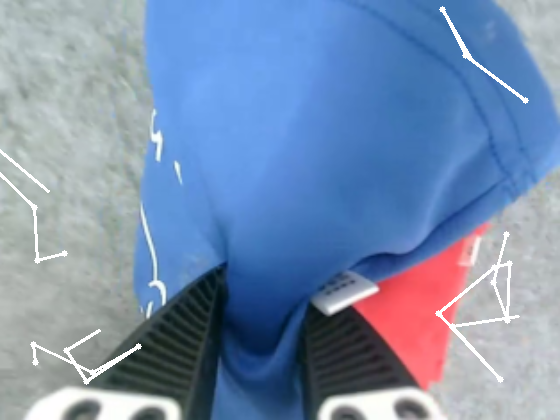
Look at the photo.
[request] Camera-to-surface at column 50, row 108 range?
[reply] about 0.233 meters
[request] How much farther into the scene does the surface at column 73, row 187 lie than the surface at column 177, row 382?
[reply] about 0.161 meters
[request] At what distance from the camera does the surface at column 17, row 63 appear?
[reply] about 0.225 meters
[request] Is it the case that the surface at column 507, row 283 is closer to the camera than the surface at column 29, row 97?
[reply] no
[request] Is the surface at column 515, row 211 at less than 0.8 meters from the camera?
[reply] yes
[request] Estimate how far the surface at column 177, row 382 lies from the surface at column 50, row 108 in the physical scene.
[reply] about 0.214 meters
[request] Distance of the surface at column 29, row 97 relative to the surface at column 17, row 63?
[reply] about 0.020 meters
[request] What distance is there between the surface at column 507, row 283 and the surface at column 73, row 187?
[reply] about 0.329 meters
